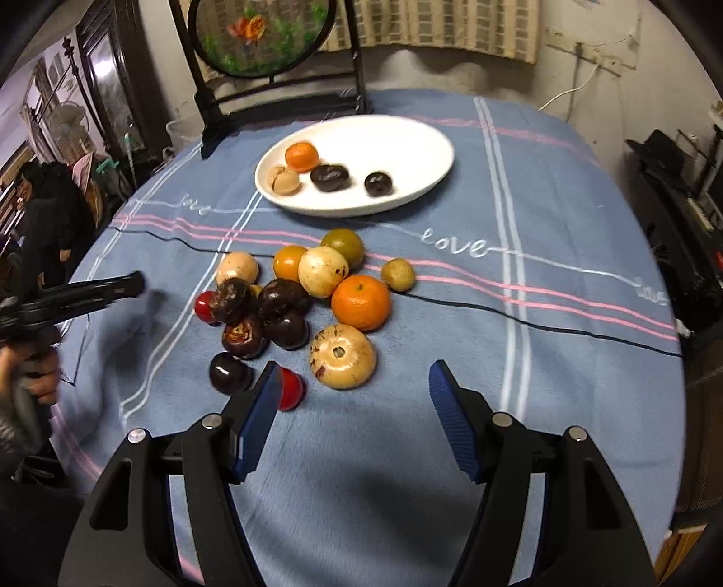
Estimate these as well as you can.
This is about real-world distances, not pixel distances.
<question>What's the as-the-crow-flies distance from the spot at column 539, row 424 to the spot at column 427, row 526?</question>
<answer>10.3 cm</answer>
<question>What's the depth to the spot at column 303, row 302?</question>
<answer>21.9 cm</answer>
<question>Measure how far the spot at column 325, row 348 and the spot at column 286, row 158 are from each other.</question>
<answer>28.1 cm</answer>
